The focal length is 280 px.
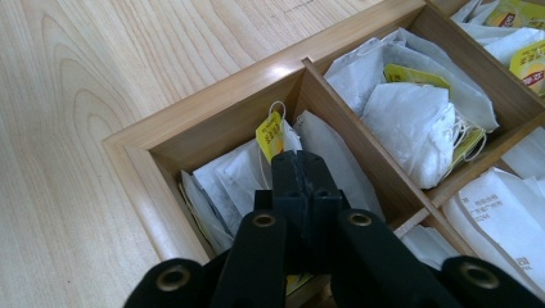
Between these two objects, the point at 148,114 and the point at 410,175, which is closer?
the point at 410,175

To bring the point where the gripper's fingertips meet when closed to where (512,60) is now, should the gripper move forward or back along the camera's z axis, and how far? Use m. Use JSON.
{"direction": "forward", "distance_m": 0.024}

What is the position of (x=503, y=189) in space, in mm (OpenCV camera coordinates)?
(88, 13, 105)

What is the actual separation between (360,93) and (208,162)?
0.264ft

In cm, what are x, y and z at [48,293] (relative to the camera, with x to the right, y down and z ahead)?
(-11.3, 7.0, 14.0)

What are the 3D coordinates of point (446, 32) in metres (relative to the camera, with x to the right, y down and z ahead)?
(0.078, -0.055, 0.125)

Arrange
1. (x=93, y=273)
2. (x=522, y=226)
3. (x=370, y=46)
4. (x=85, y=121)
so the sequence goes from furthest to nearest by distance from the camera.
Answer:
(x=85, y=121), (x=93, y=273), (x=370, y=46), (x=522, y=226)

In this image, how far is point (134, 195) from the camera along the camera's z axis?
3.45 inches

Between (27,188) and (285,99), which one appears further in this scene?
(27,188)

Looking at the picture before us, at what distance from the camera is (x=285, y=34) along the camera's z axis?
0.212 m

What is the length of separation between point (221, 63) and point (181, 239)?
0.146 metres

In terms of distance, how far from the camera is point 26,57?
0.190 m

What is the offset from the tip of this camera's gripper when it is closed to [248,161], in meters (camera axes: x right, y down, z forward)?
(-0.018, -0.004, 0.002)

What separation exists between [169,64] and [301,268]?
0.171 m

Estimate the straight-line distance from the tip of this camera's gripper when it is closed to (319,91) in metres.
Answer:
0.033

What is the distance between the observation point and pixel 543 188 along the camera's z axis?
0.101 meters

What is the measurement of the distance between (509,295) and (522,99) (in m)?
0.100

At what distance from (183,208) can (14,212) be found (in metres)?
0.129

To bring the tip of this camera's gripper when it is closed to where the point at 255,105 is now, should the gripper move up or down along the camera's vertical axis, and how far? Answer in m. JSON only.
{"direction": "up", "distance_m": 0.025}

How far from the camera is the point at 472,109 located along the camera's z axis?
113 millimetres

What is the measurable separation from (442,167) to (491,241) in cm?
3.0

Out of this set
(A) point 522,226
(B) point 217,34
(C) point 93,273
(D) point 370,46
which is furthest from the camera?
(B) point 217,34

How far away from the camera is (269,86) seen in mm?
106

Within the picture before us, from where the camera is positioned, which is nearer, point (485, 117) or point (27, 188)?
point (485, 117)

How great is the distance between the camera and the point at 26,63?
0.188 m

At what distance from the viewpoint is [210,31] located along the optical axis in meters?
0.208

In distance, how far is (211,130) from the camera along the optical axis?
0.347 feet
